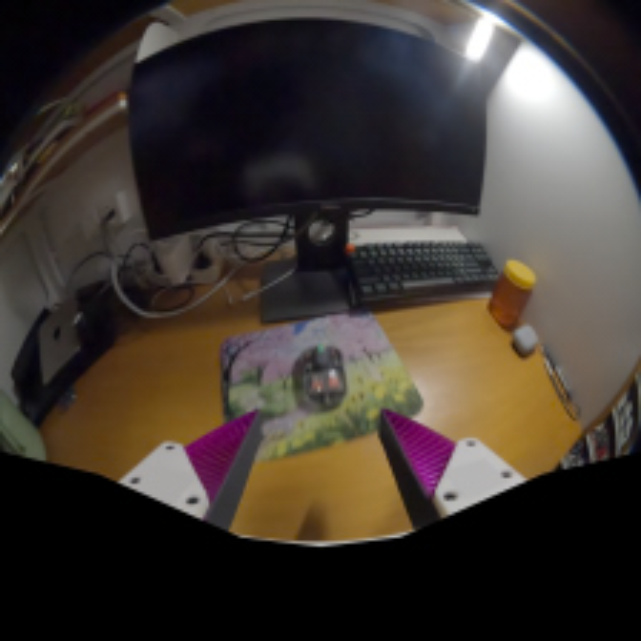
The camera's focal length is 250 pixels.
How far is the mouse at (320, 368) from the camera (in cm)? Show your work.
Real size ≈ 8.5 cm
Edges: (320, 344), (320, 407)
Size in the image = 407 - 344 = 63 px
Depth = focal length * real size / size in the image = 250 * 8.5 / 63 = 33.7 cm
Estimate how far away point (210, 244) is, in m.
0.514
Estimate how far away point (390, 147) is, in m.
0.276
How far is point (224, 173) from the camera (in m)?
0.267
